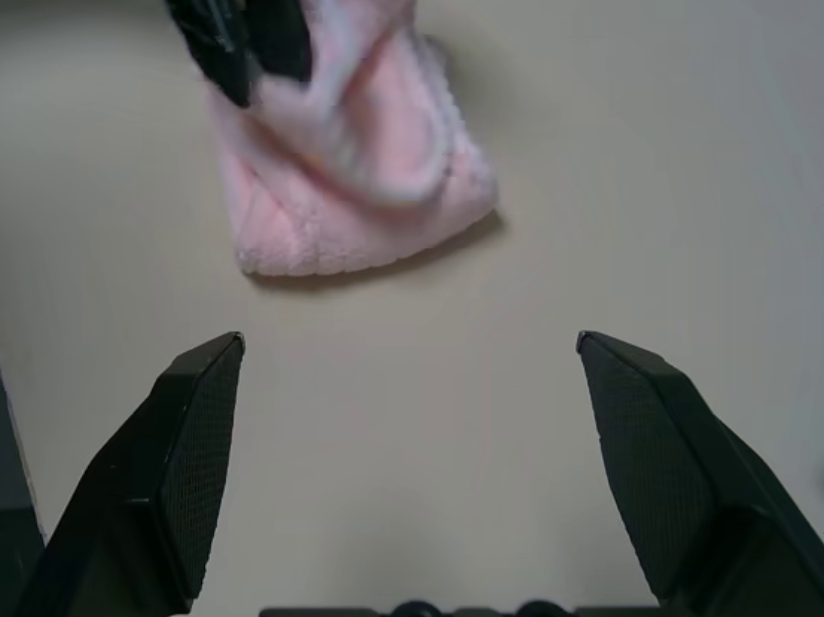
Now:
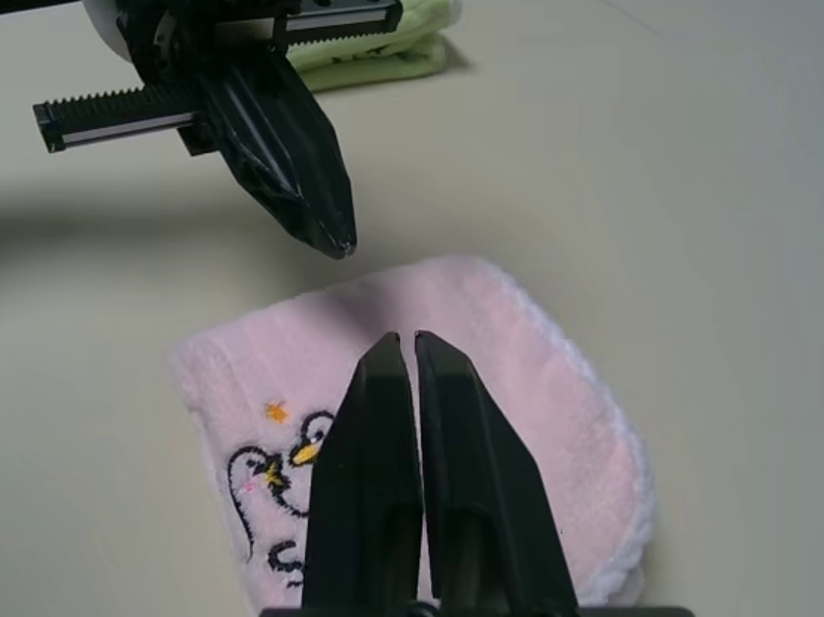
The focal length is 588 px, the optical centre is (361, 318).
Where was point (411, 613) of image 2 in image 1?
on the gripper
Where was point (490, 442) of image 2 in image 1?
on the gripper
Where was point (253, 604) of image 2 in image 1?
[242, 217]
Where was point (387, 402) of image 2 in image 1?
on the gripper
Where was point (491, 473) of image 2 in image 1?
on the gripper
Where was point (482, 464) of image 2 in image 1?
on the gripper
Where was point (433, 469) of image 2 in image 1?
on the gripper
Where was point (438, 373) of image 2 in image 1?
on the gripper
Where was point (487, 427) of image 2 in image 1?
on the gripper
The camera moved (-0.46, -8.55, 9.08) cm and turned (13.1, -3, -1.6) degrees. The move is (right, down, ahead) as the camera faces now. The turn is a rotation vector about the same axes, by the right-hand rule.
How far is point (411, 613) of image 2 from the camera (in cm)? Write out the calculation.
In image 1: it moves with the camera, so can't triangulate
Depth by eye ≈ 6.2 cm
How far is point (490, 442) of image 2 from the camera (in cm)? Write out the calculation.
In image 1: it moves with the camera, so can't triangulate
Depth by eye ≈ 9.3 cm
